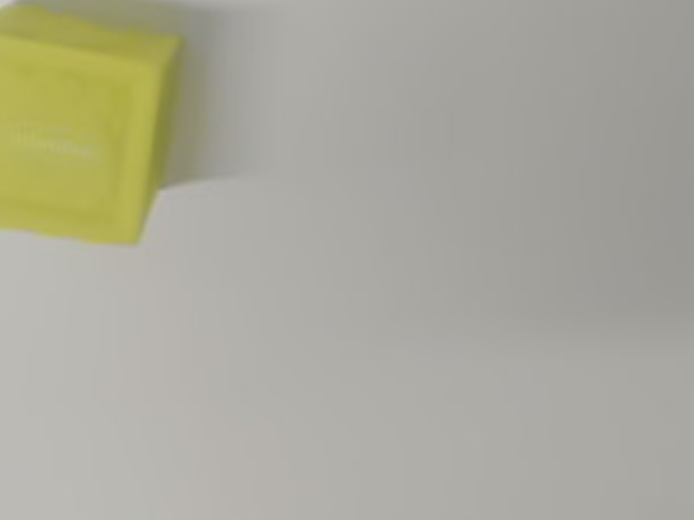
Guess how far the plain white desk at (551, 126) is from the lens. (in inches) 15.0
Where along the depth axis is the yellow cube, counting from the camera (inches)? 12.7
How far from the surface at (240, 270) is the surface at (593, 444) (inches)? 5.5
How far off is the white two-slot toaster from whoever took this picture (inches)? White two-slot toaster not visible
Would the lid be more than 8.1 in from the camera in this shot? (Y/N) Not in the image
